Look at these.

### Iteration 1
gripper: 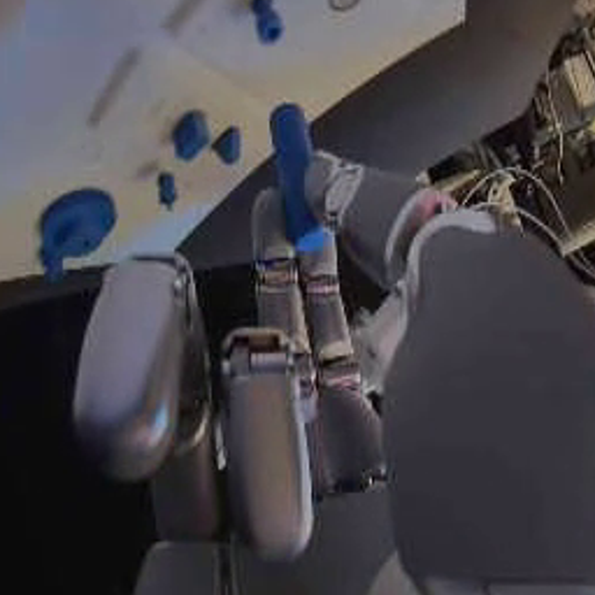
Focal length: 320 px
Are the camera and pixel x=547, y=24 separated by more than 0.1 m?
Yes

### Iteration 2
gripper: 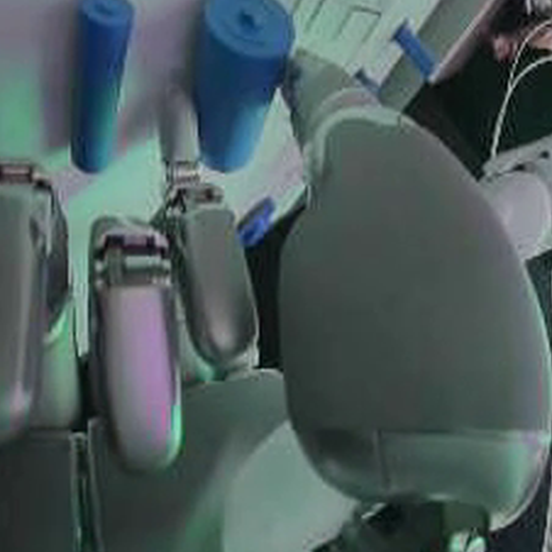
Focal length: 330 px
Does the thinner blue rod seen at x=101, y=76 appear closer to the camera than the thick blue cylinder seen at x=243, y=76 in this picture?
Yes
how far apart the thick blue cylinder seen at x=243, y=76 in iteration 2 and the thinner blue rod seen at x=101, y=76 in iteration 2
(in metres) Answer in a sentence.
I'd say 0.045 m.

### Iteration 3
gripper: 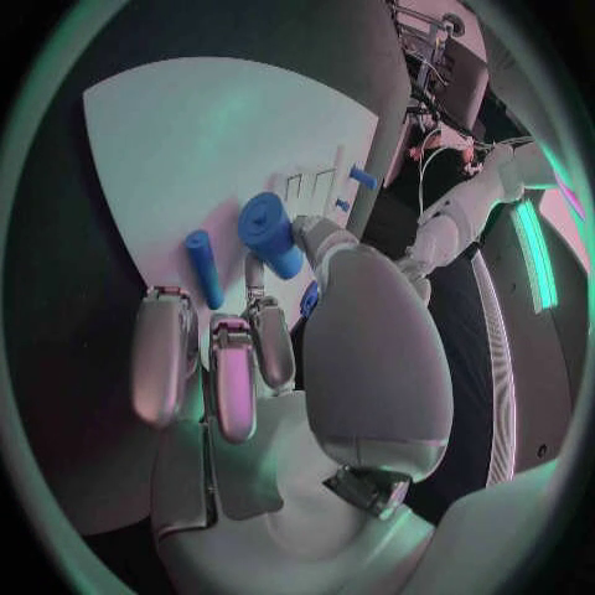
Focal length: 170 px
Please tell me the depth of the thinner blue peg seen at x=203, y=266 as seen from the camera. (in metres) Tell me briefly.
Close to 0.092 m.
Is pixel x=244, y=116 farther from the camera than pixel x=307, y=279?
No
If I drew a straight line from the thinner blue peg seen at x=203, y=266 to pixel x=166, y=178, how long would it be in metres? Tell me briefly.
Roughly 0.046 m in a straight line.
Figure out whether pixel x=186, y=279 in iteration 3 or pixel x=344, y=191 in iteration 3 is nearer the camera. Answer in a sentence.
Pixel x=186, y=279 in iteration 3 is nearer.
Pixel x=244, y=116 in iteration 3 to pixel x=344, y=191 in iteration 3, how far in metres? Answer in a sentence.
It's about 0.208 m.
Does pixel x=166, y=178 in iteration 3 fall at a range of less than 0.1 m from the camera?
Yes
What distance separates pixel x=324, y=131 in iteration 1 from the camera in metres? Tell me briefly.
Maybe 0.311 m.
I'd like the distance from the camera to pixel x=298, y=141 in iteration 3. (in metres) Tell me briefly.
0.119 m, roughly.
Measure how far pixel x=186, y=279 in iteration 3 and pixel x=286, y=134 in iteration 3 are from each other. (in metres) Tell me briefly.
~0.114 m
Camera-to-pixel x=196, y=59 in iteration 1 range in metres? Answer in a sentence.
Its depth is about 0.159 m.
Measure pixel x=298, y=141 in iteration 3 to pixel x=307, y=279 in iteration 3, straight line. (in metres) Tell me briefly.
Estimated: 0.219 m.
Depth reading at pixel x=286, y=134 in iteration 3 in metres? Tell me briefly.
0.106 m from the camera.
